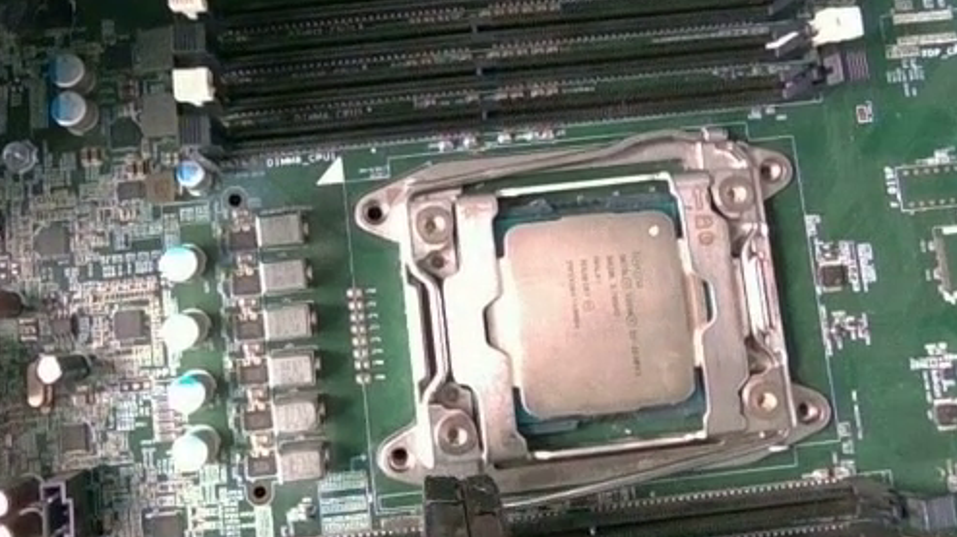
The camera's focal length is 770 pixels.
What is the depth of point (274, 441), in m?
0.172
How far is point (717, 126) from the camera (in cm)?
18.0
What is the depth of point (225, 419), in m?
0.174
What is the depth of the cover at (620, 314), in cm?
17.3
